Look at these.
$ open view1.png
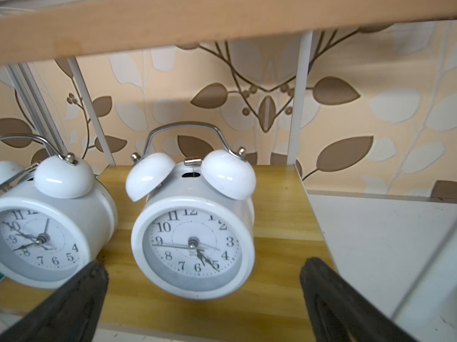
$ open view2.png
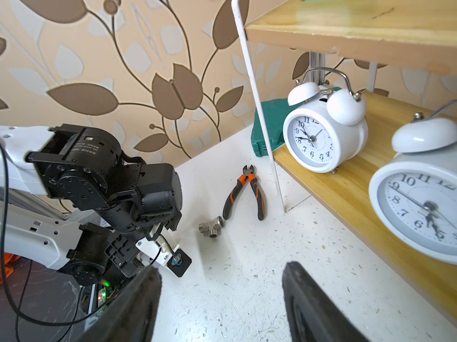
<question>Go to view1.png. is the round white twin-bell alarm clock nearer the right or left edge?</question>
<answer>Left.</answer>
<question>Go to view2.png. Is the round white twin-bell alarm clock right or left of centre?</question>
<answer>Right.</answer>
